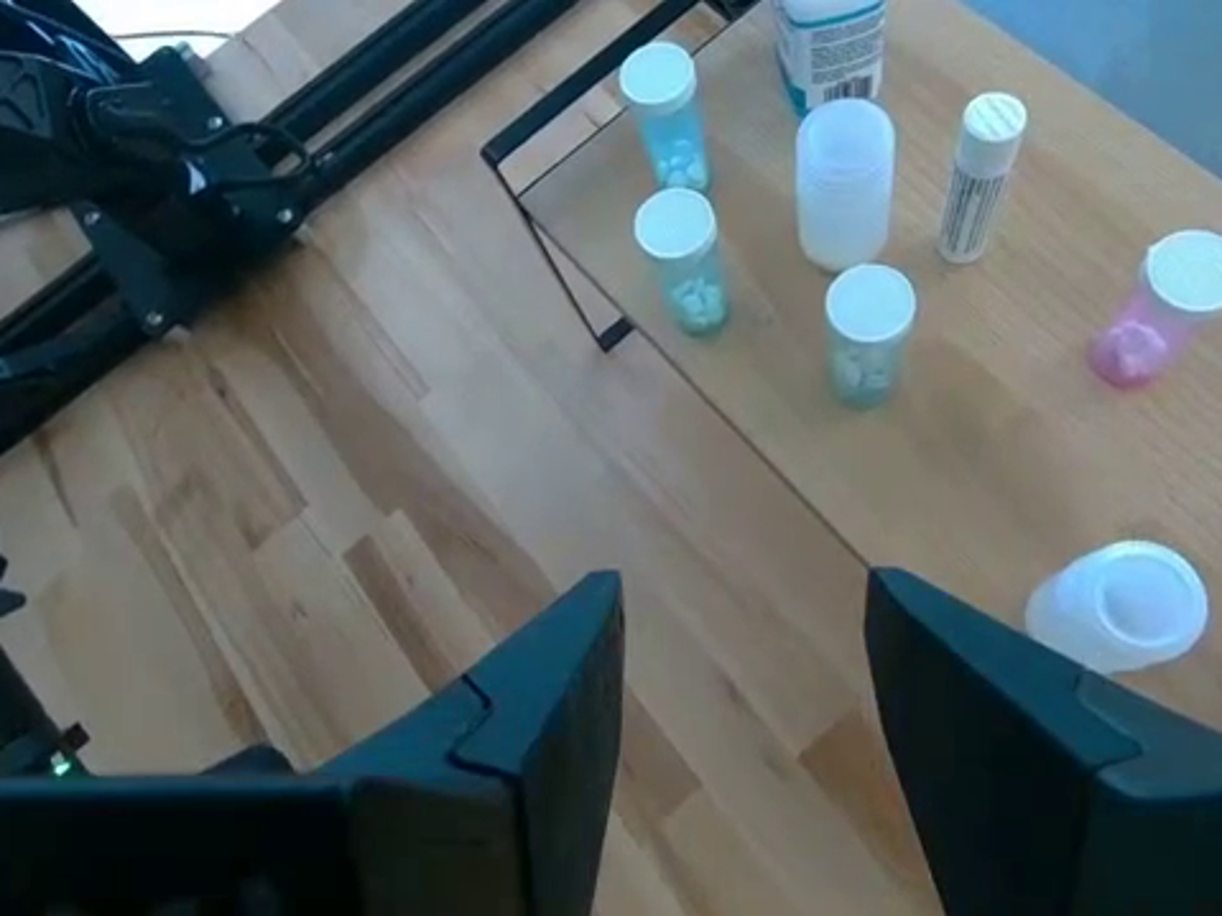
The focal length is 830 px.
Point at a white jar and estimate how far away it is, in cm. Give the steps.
Location: (848, 131)
Edges: (797, 186), (891, 186)
Apparent size = 891 - 797 = 94 px
Physical size ≈ 3.2 cm
Distance from the camera = focal length * physical size / apparent size = 830 * 3.2 / 94 = 28.3 cm
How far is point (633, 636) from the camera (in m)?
0.441
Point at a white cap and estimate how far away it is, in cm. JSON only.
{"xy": [996, 113], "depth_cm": 24.8}
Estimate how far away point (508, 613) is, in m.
0.455
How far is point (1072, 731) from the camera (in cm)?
6.4
